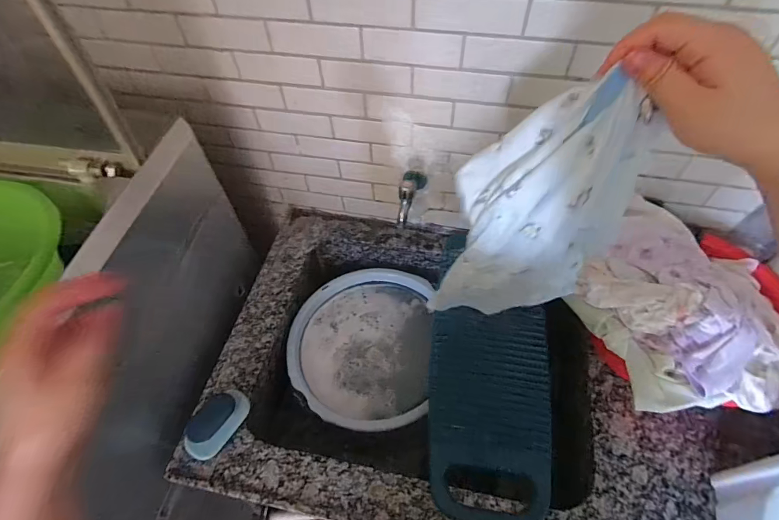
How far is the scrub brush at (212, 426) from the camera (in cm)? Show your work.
Edges: (240, 391), (188, 454)
True span parallel to the image plane ≈ 13.7 cm
Span in pixels = √((240 − 188)² + (454 − 391)²) = 82 px
Focal length ≈ 400 px
Depth = focal length × true span / span in pixels = 400 × 13.7 / 82 = 66.8 cm
